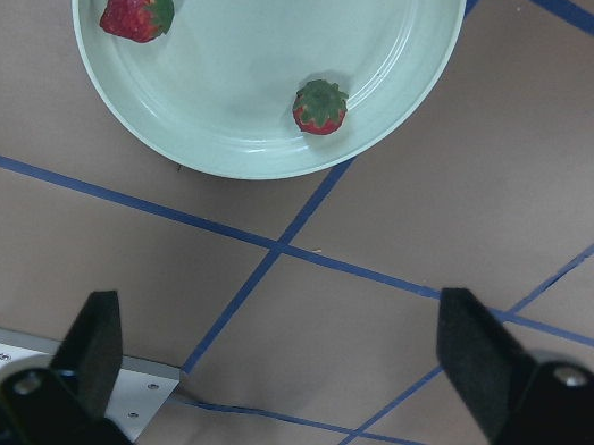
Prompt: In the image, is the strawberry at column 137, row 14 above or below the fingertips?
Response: above

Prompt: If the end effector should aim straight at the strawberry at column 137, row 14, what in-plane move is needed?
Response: left: 63 millimeters, then up: 92 millimeters

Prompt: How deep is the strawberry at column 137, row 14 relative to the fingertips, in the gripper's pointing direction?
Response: 114 millimeters

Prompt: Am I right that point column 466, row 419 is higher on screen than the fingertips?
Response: no

